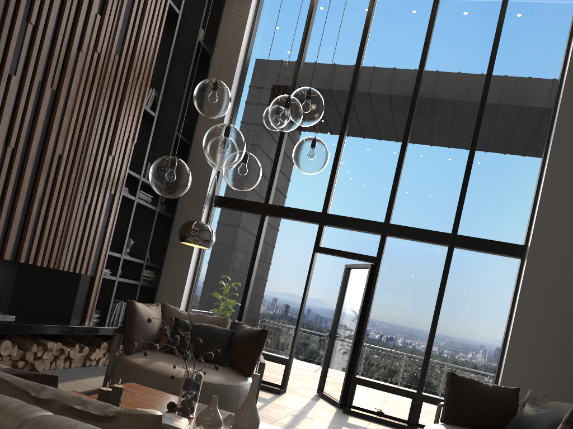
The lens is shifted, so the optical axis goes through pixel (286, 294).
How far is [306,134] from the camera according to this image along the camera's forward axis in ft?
22.8

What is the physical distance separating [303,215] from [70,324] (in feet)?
10.8

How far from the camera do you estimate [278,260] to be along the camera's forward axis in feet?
22.6

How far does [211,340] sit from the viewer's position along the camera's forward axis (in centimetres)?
504

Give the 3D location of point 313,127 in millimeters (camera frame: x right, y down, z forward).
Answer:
(377, -2371, 6941)

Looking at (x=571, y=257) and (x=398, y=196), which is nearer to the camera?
(x=571, y=257)

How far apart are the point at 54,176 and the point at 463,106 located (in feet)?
16.4

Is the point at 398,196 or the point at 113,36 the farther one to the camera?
the point at 398,196

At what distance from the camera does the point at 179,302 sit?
6.98 meters

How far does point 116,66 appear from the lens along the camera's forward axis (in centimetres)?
515

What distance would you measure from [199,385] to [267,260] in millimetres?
4116

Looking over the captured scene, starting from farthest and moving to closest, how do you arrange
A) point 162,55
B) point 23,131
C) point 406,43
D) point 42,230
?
point 406,43 → point 162,55 → point 42,230 → point 23,131

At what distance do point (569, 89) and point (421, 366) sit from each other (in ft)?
12.3

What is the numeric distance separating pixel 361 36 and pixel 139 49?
3.17 metres

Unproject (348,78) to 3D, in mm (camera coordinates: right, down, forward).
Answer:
(866, -3024, 6856)

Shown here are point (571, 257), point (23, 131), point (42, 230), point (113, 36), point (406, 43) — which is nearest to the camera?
point (23, 131)

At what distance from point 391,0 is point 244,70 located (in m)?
2.26

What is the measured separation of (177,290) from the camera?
7011 millimetres

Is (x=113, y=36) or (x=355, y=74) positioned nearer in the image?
(x=113, y=36)

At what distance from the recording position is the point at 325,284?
2459 cm

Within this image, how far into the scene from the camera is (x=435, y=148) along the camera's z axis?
6.43 m

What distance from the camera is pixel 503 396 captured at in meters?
4.73

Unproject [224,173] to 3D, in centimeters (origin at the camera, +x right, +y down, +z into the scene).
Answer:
(-37, -73, 294)
